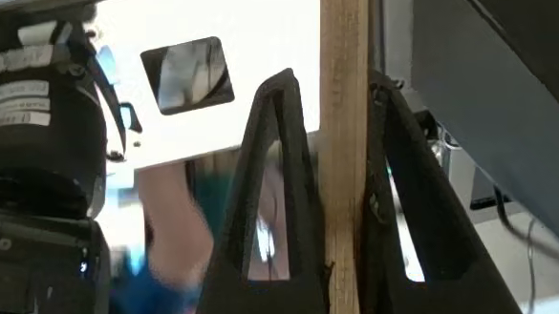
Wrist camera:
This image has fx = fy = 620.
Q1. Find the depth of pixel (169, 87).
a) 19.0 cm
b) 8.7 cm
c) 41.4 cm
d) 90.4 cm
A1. c) 41.4 cm

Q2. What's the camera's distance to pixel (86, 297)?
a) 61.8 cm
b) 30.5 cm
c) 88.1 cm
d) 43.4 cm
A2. b) 30.5 cm

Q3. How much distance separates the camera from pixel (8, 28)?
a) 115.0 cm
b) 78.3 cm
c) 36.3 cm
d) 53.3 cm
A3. c) 36.3 cm

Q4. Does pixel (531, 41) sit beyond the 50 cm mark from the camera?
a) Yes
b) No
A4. b) No

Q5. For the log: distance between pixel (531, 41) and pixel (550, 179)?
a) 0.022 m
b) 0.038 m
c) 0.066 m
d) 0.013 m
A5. c) 0.066 m

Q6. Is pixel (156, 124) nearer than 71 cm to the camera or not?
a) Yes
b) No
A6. a) Yes

